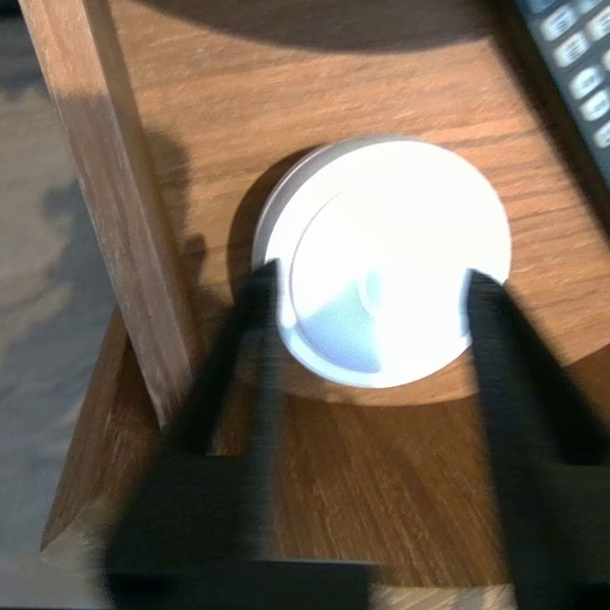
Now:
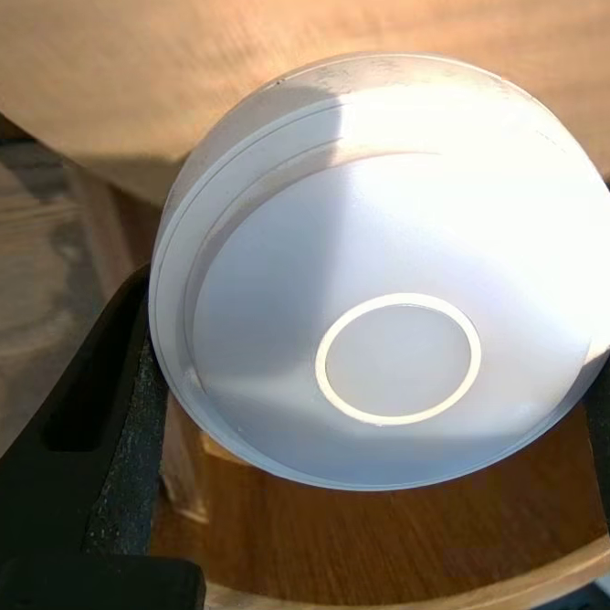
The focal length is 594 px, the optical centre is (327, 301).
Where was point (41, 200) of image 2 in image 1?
[7, 96]
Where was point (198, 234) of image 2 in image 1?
moved
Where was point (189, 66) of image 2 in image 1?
out of view
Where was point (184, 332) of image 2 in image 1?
moved
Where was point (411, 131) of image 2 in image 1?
moved
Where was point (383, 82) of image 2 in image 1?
moved
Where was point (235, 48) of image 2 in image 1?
out of view
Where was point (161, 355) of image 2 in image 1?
on the gripper
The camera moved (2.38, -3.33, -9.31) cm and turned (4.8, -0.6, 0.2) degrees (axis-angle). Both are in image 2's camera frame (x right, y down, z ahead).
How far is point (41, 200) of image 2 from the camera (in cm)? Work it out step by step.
Same point in image 1: (7, 96)
Lens distortion: small
Corrected for the turn = (7, 96) rotated by (-4.8, 0.6, -0.2) degrees = (22, 152)
Disparity in y = 152 − 200 = -48 px
Pixels from centre = 152 − 301 = -149 px
Depth = (focal length × move down − pixels from centre × move ahead) ÷ disparity = (594 × (-3.33) − (-149) × (-9.31)) ÷ (-48) = (-1978.02 − 1387.19) ÷ (-48) = -3365.21 ÷ (-48) = 70.1 cm
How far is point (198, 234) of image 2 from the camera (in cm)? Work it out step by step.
Same point in image 1: it moved, so can't triangulate
Depth by eye ≈ 8.6 cm
